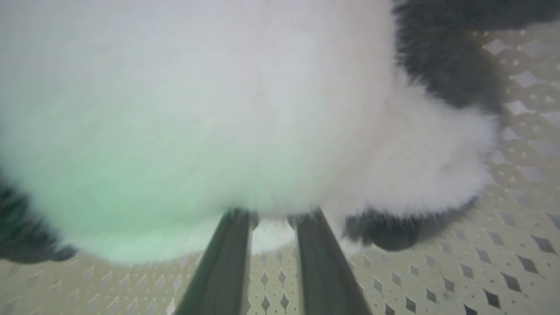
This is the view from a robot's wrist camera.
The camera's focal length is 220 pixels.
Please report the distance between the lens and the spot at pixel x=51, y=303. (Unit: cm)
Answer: 13
